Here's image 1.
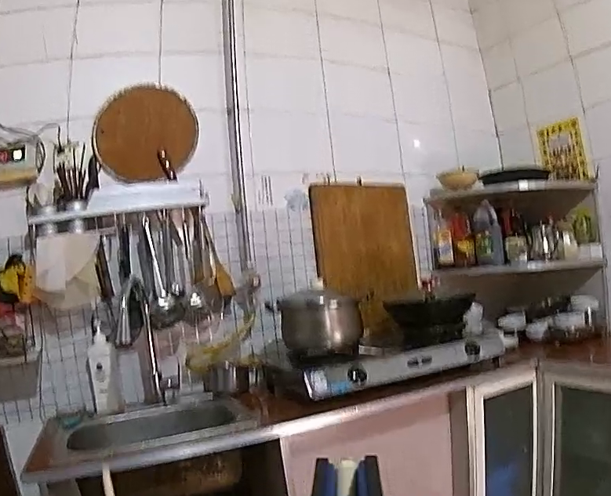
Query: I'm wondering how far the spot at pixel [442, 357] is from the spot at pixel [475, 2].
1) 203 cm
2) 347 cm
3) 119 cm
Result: 1)
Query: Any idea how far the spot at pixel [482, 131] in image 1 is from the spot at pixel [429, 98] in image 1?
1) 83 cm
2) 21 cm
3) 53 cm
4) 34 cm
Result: 4)
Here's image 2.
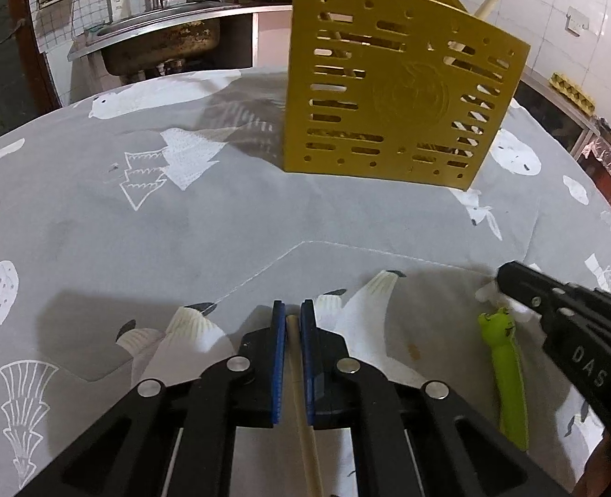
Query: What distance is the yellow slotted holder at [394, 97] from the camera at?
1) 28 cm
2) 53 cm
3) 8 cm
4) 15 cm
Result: 4)
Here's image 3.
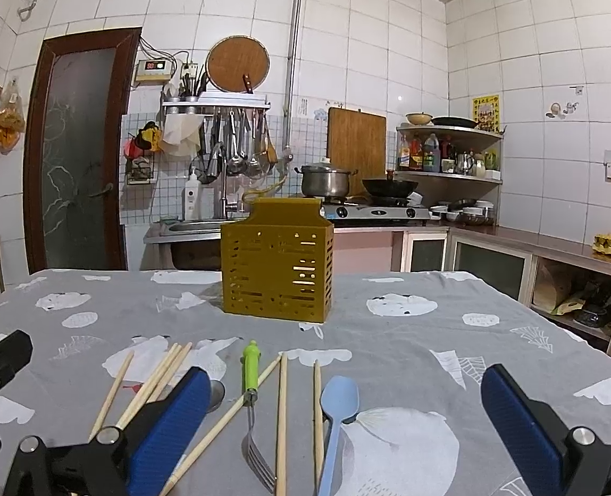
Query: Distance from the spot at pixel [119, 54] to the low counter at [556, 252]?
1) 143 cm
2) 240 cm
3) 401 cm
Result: 2)
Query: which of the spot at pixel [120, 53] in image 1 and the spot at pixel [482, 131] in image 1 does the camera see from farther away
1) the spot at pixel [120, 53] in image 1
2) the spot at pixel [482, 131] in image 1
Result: 2)
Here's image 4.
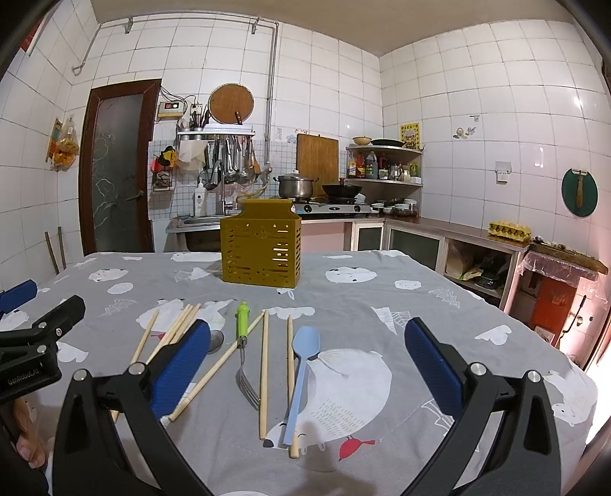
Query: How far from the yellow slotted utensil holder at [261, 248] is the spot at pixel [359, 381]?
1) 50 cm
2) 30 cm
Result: 2)
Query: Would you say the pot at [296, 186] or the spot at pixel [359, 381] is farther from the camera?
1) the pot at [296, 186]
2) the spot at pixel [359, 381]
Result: 1)
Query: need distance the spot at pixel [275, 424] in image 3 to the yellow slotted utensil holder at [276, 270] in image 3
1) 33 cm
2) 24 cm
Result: 2)
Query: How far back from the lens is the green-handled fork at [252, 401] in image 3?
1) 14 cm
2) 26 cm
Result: 2)
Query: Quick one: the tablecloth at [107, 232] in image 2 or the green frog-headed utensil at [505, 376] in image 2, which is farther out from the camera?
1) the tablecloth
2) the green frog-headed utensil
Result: 1)
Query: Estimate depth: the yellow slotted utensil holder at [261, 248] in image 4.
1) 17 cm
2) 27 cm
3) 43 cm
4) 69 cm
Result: 3)
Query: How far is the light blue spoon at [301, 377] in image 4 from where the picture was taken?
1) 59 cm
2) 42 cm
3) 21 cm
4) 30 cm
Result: 3)
